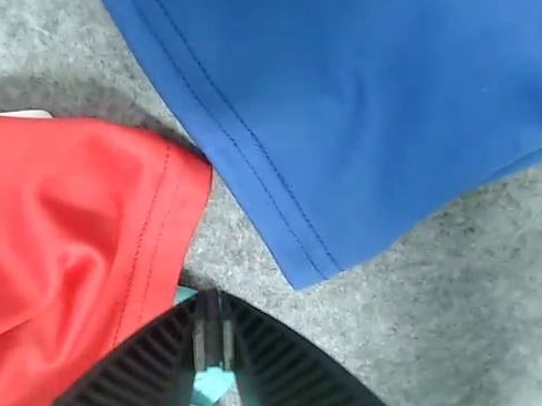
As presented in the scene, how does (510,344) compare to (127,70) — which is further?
(510,344)

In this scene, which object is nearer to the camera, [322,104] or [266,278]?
[322,104]

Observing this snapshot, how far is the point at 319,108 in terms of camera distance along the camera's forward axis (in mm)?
173

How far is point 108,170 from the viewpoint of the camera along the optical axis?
163 mm

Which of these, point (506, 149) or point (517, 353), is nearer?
point (506, 149)

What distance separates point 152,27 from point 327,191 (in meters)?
0.081

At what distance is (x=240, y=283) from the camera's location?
20.6cm

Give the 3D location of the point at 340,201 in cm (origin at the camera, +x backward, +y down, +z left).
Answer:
(-18.2, 0.0, -2.5)

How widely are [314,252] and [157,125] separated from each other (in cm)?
7.4

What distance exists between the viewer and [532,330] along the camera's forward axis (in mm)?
221

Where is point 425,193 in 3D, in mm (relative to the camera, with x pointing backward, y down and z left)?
(-187, -4, -57)

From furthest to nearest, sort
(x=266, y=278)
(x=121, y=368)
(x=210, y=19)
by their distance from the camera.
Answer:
(x=266, y=278)
(x=210, y=19)
(x=121, y=368)

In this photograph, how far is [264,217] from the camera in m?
0.182

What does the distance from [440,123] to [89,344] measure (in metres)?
0.145

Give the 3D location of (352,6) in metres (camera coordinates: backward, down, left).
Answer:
(-0.164, -0.063, -0.026)

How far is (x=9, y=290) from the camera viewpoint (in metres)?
0.157

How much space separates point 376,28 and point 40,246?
0.424 feet

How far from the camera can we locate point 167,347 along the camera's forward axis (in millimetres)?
107

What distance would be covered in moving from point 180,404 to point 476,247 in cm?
14.8

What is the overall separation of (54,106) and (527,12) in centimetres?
16.3

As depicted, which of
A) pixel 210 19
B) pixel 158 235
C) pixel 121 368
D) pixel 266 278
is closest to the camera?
pixel 121 368

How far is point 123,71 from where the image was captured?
0.560ft

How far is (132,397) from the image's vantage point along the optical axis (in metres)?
0.090
